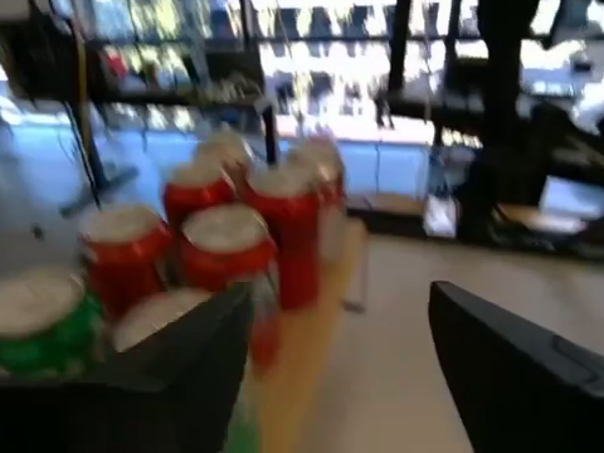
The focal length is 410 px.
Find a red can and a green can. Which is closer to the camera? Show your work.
Red can: at (127, 240), depth: about 27.6 cm
Green can: at (34, 313), depth: about 21.8 cm
Compare the depths: 21.8 < 27.6
Closer to the camera: green can
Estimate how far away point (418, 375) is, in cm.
49.6
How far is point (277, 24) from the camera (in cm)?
289.9
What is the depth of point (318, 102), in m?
3.111
